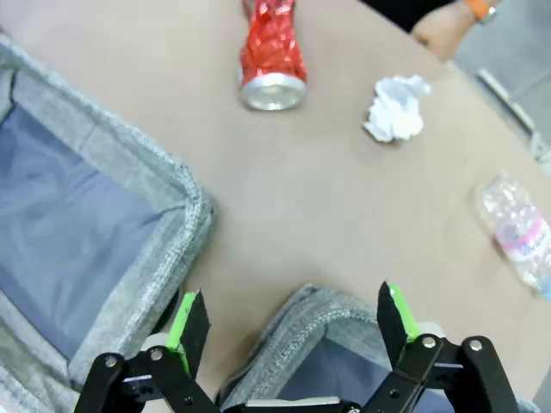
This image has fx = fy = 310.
Q: How much distance lies between the grey basket @ (297, 327) and pixel (430, 219), point to point?
A: 6.8 inches
Q: Looking at this photo, is pixel (487, 303) or the grey basket @ (297, 327) farther from where the picture was taken?
A: pixel (487, 303)
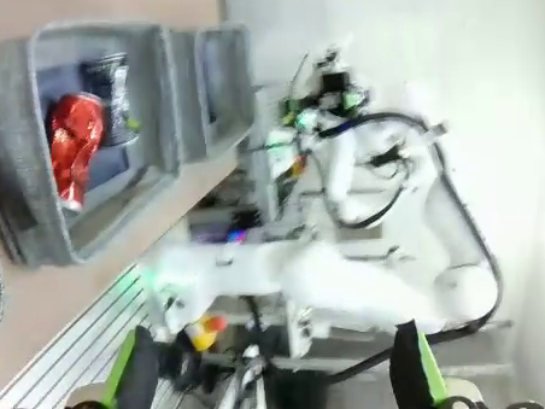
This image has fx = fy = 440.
Q: How much distance lies between pixel (490, 69) and pixel (271, 152), point to point?
A: 81.1 inches
Q: Looking at this photo, is the red can @ (76, 144) or pixel (47, 231) farther from where the picture was taken?
A: the red can @ (76, 144)
